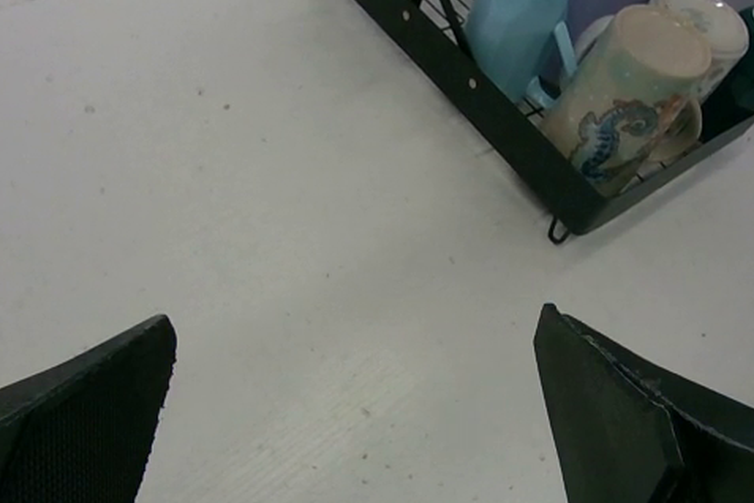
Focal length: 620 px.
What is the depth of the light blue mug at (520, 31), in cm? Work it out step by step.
Real size ≈ 8.2 cm
Edge pixels: (467, 36), (566, 27)
Size in the image = √((566 − 467)² + (36 − 27)²) = 99 px
Depth = focal length × real size ÷ size in the image = 620 × 8.2 ÷ 99 = 51.4 cm
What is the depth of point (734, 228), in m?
0.58
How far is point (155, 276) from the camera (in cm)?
43.0
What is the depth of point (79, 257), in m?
0.43
